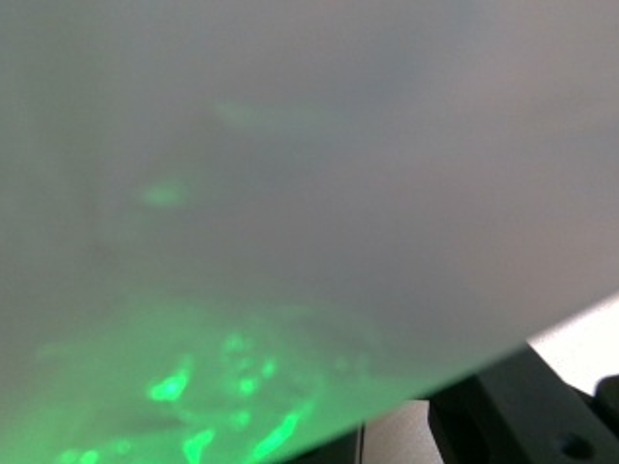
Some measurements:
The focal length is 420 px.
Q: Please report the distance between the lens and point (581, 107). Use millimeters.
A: approximately 136mm
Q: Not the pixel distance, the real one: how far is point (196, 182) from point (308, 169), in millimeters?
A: approximately 38mm
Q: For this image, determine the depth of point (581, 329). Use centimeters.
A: approximately 10.4cm
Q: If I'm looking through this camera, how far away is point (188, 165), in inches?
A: approximately 5.9in
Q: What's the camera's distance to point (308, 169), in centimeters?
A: approximately 14.3cm
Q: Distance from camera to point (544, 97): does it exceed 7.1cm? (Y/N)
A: Y
